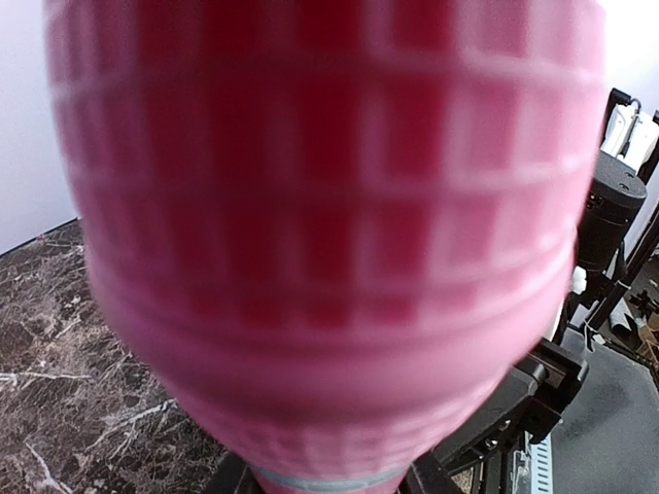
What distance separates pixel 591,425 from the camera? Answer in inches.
16.1 inches
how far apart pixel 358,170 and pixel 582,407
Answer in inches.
26.0 inches
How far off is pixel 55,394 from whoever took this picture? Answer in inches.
10.7 inches
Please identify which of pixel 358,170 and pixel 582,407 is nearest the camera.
pixel 358,170
